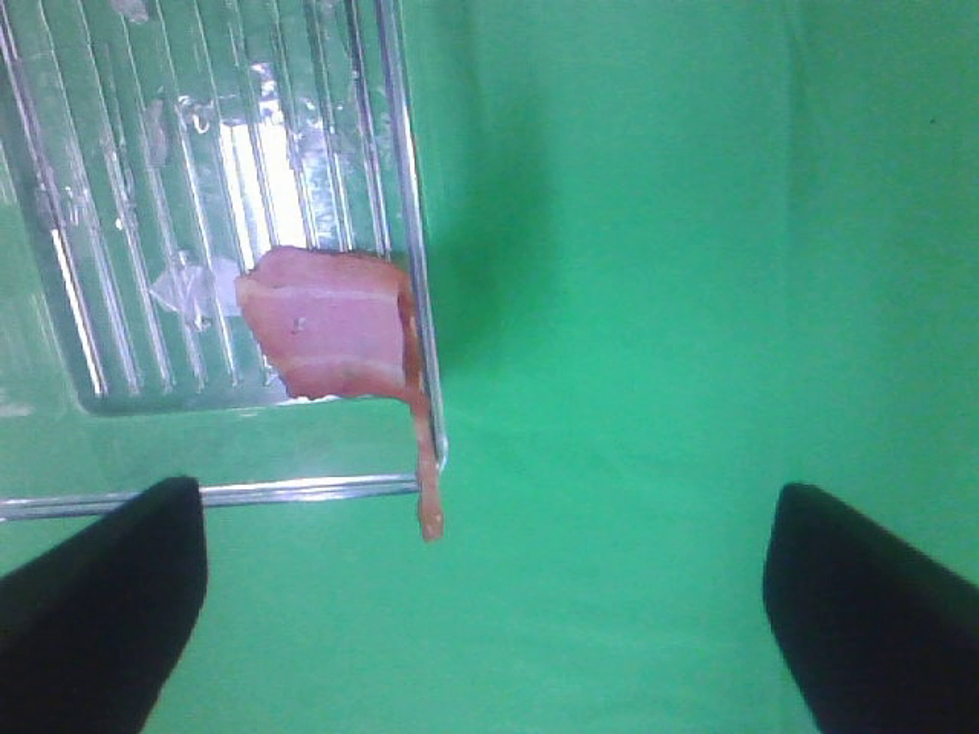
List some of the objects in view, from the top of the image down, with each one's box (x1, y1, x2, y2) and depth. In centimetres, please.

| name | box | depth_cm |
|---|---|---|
| clear plastic tray | [0, 0, 447, 518] | 23.7 |
| raw pink meat piece | [236, 246, 444, 540] | 24.2 |

